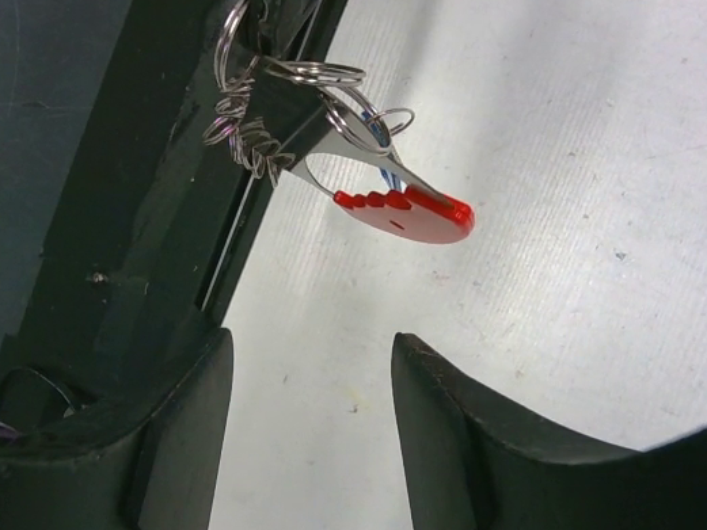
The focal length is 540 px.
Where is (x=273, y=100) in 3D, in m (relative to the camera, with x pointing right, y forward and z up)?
(-0.019, 0.123, 0.038)

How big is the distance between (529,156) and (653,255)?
0.094m

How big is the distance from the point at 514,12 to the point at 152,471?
362mm

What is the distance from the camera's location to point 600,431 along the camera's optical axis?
32.7cm

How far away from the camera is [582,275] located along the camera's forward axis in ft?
1.098

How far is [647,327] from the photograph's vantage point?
0.327 metres

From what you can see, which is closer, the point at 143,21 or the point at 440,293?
the point at 440,293

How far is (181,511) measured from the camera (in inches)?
3.65

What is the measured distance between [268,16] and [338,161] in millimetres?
250

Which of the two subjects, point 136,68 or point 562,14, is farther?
point 136,68

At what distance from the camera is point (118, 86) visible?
39.3 cm

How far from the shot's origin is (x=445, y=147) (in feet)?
1.160

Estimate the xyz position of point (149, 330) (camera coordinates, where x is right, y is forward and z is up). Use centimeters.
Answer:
(-14.7, 37.7, -4.7)

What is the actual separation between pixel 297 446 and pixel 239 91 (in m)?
0.282

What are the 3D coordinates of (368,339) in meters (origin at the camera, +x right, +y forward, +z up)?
(0.009, 0.352, -0.049)

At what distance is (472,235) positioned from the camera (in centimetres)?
34.7

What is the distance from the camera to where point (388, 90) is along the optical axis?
362 mm

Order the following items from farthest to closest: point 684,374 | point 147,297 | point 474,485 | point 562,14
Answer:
1. point 147,297
2. point 562,14
3. point 684,374
4. point 474,485

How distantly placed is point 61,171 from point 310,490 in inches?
11.76

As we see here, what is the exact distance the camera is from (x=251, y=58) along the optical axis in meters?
0.120

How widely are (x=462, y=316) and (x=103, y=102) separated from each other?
305mm

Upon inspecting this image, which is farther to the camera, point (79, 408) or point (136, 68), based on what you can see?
point (136, 68)

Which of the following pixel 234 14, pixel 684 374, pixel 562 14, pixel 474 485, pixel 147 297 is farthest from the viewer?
pixel 147 297
